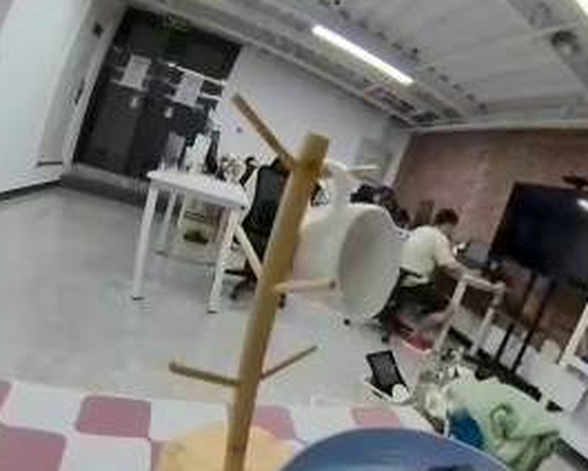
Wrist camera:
Prompt: Give the depth of the point at 487,23 relative to the camera. Round it.
Response: 2.4 metres

Prompt: How far is the point at 402,125 from the point at 151,118? Round it.
Response: 3.8 metres

Prompt: depth from camera for the point at 151,118
Round it.
Response: 5.2 metres

Prompt: Is the point at 342,3 at less than 1.4 metres from the camera?
Response: no

Prompt: Given the point at 402,125 and the point at 495,18, return the one farther from the camera.
Response: the point at 402,125

Prompt: Camera-to-point at 222,298 range? Round it.
Response: 2.6 metres

Prompt: What's the depth to the point at 533,447? Round it.
Response: 0.7 metres

